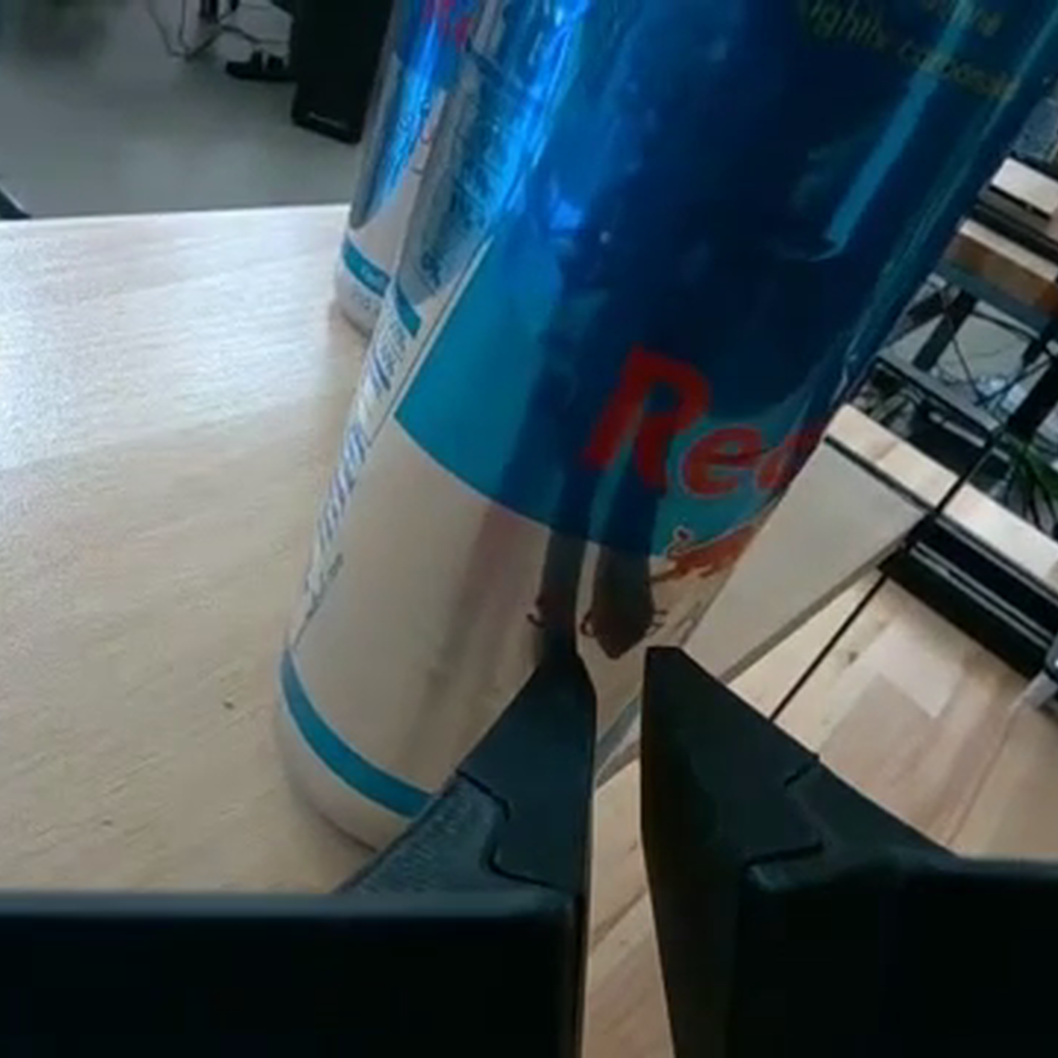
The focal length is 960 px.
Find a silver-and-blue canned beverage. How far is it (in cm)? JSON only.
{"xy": [715, 160], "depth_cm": 7.8}
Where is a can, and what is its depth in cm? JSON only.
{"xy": [415, 72], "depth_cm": 21.1}
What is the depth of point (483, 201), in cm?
9.1
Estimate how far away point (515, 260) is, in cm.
9.0
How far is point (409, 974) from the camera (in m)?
0.036
